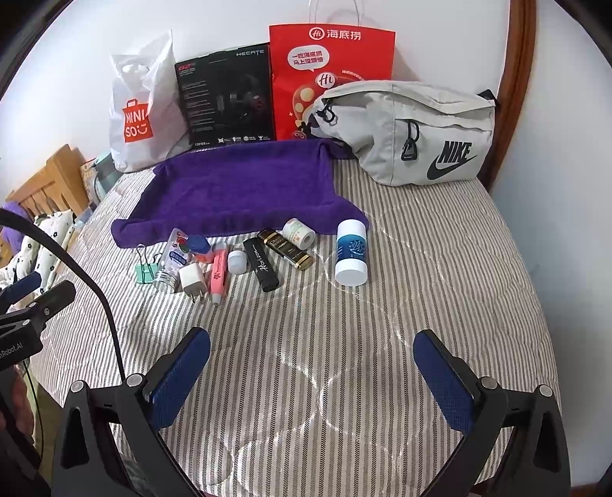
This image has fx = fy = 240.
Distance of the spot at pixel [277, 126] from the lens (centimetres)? 45.9
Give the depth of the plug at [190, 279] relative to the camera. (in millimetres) 253
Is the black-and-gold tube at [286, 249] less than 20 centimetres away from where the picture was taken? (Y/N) N
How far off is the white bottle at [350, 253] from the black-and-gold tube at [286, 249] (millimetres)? 82
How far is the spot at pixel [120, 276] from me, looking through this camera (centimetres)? 28.6
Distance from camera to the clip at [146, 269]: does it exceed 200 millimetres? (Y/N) Y
